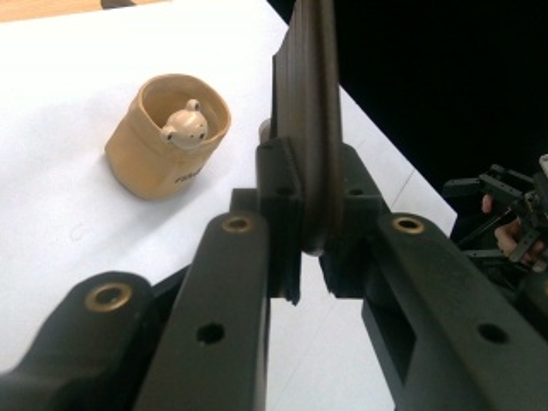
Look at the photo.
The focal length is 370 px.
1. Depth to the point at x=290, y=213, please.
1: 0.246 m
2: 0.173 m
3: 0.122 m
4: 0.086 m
4
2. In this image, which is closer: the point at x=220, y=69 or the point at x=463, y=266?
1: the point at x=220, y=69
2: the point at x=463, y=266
2
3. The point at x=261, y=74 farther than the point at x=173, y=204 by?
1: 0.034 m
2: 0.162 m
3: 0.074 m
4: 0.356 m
2
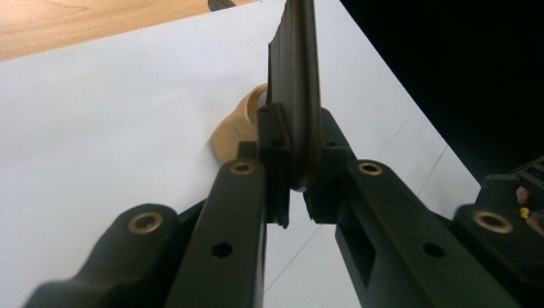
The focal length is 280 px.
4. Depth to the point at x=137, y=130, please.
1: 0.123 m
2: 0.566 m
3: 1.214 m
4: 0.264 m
4
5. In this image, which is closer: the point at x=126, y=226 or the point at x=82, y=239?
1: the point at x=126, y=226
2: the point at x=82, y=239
1
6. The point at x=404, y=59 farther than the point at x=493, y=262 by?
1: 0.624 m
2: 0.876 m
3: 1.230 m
1
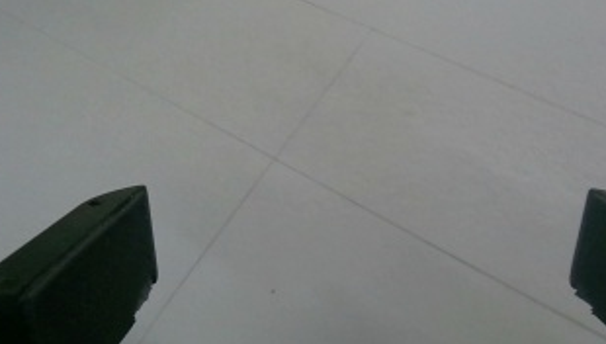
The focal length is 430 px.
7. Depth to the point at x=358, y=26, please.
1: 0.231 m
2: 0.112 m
1
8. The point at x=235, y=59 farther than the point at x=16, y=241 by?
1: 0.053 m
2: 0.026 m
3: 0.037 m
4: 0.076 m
3
